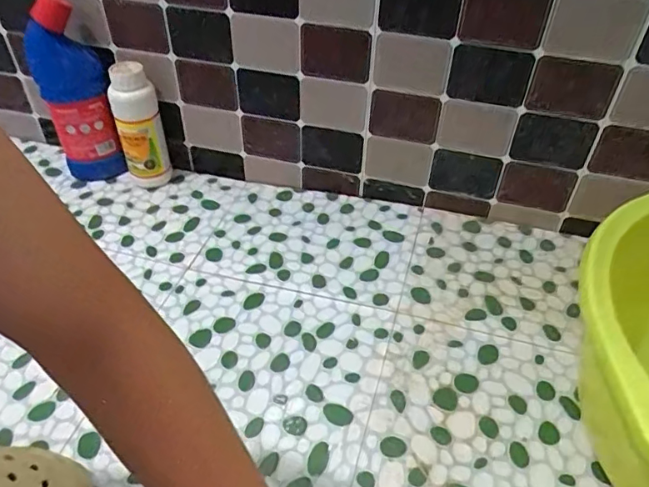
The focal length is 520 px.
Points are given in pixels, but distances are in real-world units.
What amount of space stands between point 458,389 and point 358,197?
371 mm

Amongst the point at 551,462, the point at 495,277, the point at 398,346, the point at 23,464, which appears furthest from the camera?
the point at 495,277

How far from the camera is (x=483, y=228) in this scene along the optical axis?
0.786 meters

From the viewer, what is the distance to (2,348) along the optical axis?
64.1 cm

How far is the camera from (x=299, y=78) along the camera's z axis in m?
0.745

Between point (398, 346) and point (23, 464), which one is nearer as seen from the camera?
point (23, 464)

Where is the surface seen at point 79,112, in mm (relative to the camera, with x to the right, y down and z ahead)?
(-391, -208, 828)

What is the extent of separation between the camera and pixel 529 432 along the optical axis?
553mm

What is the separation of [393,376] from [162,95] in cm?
56.9

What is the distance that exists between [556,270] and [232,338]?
453 millimetres

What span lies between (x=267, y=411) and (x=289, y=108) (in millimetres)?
447

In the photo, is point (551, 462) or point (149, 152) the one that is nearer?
point (551, 462)

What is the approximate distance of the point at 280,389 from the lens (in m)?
0.593

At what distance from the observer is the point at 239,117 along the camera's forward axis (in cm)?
83.1

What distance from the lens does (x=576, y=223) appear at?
30.39 inches

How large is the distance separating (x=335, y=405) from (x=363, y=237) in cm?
29.0

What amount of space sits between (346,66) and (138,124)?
332 mm

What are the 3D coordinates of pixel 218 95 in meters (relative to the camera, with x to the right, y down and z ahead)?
(-0.167, -0.233, 0.818)

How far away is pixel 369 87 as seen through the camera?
2.311 ft

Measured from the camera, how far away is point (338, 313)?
67.8 centimetres

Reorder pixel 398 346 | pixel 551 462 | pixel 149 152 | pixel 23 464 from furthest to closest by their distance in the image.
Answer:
pixel 149 152, pixel 398 346, pixel 551 462, pixel 23 464

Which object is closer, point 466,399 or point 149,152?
point 466,399

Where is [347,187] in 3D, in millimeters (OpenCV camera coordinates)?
(38, -92, 848)
